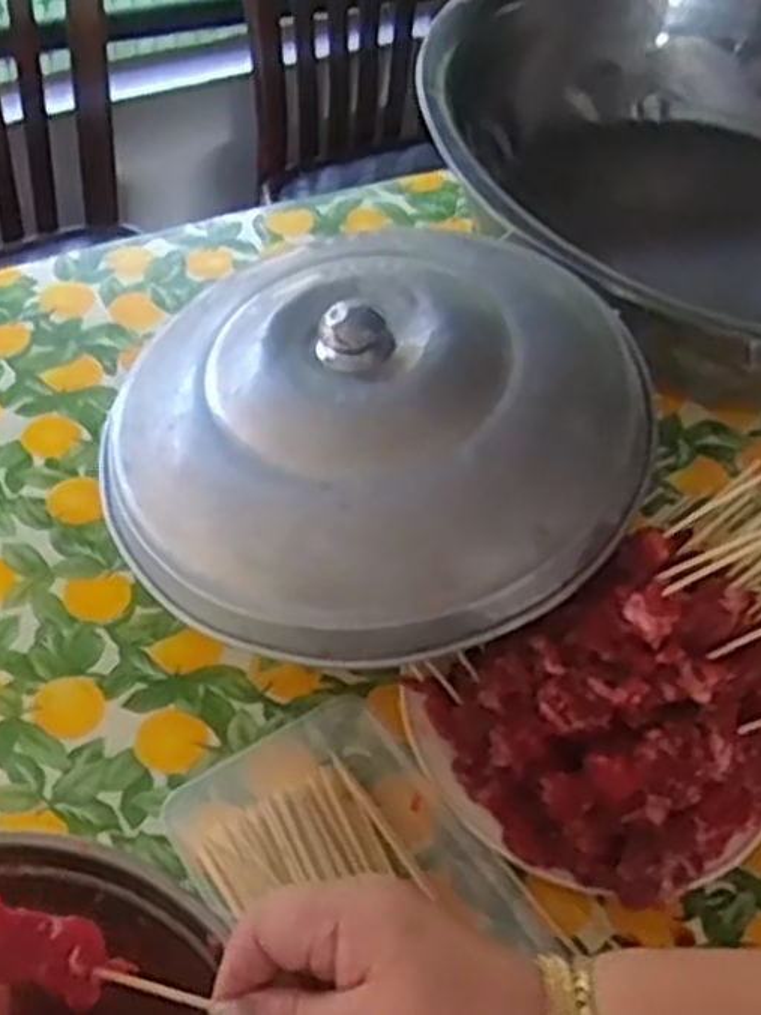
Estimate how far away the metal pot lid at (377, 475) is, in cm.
70.7
